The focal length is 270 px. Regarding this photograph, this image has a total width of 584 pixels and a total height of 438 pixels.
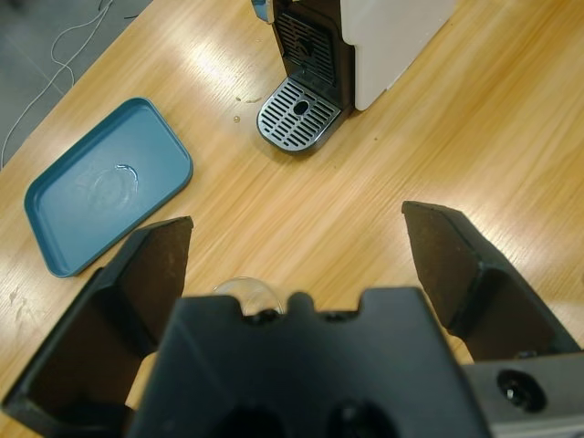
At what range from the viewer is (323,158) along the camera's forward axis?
12.65 inches

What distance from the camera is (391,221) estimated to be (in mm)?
290

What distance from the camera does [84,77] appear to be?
429 mm

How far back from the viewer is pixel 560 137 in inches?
10.78

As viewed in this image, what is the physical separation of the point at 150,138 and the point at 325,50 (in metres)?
0.267

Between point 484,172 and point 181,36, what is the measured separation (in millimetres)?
458

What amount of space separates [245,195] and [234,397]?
0.995 ft

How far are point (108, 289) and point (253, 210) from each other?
256 mm

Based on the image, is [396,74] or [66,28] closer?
[396,74]

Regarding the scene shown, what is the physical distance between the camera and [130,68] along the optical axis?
1.353 feet

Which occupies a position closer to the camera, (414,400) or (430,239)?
(414,400)

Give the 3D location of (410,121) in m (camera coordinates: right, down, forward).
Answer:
(0.128, -0.131, 0.309)

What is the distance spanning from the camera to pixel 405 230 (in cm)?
28.6

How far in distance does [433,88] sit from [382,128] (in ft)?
0.245

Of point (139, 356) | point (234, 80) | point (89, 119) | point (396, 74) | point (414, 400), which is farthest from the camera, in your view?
point (89, 119)

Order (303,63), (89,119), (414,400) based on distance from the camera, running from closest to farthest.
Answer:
(414,400) < (303,63) < (89,119)

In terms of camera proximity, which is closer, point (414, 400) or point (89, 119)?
point (414, 400)

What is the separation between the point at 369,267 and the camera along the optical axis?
285 millimetres

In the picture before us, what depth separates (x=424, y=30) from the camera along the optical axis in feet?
0.969

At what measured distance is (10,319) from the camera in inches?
14.16

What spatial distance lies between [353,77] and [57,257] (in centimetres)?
43.5

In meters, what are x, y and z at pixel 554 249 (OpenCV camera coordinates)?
(0.245, 0.012, 0.255)

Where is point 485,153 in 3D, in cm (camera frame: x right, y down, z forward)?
(19.9, -8.8, 28.6)
